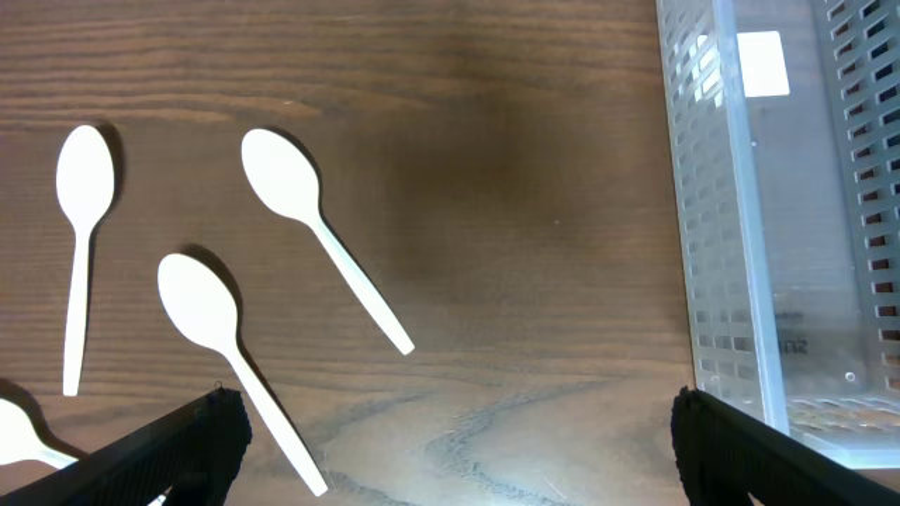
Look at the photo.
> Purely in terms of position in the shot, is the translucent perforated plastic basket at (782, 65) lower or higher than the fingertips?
In the shot, the translucent perforated plastic basket at (782, 65) appears higher than the fingertips.
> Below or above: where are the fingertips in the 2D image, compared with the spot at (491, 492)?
The fingertips appear above the spot at (491, 492) in the 2D image.
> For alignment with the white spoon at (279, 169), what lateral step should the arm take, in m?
0.113 meters to the left to line up with the white spoon at (279, 169).
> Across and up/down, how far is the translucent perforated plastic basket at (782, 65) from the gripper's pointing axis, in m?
The sideways and vertical offset from the gripper's axis to the translucent perforated plastic basket at (782, 65) is 0.215 meters to the right and 0.053 meters up.
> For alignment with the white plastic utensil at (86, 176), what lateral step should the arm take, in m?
0.240 meters to the left to line up with the white plastic utensil at (86, 176).
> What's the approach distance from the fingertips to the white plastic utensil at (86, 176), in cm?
21.6 centimeters along the approach axis.
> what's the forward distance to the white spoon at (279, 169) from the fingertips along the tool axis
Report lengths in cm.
Approx. 21.7 centimeters.
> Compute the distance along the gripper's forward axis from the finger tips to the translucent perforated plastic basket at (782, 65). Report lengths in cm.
Roughly 25.1 centimeters ahead of the tips.
